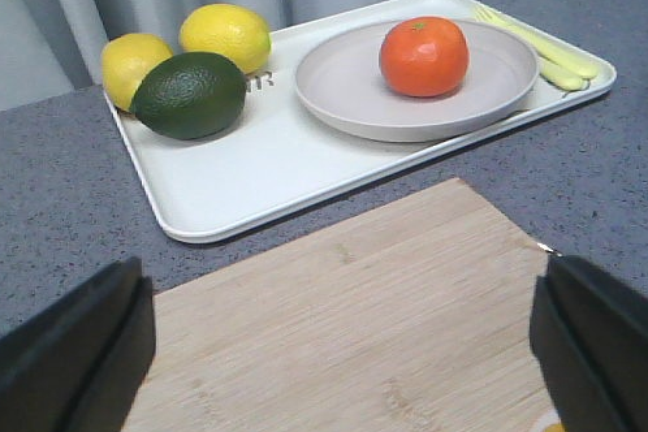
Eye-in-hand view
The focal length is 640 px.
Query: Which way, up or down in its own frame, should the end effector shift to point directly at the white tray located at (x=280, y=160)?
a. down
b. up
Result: a
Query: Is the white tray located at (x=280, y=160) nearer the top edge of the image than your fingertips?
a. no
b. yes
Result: b
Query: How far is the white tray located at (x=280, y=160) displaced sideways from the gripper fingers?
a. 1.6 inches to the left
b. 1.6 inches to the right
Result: a
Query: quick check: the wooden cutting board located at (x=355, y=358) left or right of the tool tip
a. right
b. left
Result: a
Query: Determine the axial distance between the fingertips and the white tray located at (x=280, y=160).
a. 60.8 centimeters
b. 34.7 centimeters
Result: b
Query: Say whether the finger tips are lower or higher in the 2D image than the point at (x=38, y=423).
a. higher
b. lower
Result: a
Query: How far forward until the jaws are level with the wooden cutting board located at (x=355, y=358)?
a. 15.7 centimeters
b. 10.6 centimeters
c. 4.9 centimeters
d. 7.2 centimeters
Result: a
